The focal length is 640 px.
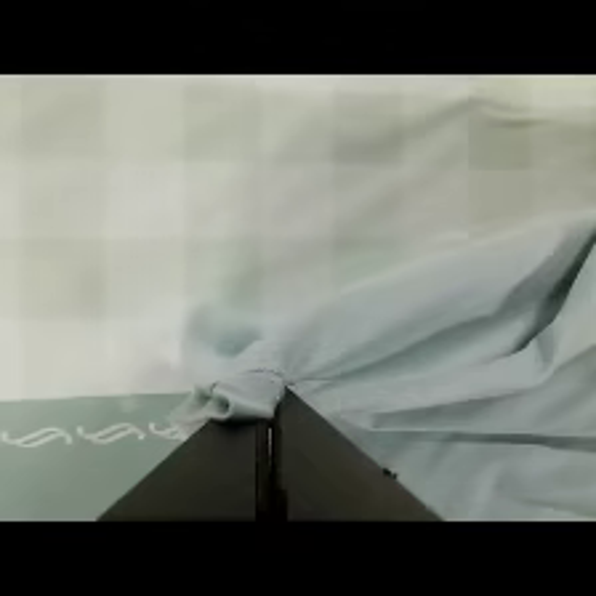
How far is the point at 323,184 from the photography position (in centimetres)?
34.3

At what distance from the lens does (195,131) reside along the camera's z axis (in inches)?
13.00

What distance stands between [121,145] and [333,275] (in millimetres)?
129

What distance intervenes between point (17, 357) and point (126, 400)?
0.056 m

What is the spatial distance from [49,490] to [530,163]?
315mm

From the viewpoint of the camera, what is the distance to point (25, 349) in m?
0.312

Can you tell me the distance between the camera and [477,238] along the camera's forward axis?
0.360 meters

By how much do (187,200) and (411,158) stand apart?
126mm

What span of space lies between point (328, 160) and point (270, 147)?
0.107 feet

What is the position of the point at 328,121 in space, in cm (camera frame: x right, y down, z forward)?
(2.7, -10.1, 34.5)

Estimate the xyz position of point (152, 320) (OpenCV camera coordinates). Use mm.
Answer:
(-63, 6, 324)

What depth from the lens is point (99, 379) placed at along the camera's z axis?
0.319m

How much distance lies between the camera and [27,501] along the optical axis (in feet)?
1.026

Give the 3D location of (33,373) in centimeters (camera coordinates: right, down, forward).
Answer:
(-12.0, 3.2, 31.3)

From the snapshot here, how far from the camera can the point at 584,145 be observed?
37.4 cm

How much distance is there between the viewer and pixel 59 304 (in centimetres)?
31.5

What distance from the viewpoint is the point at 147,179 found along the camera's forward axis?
1.066ft

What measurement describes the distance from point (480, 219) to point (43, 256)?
0.235 m
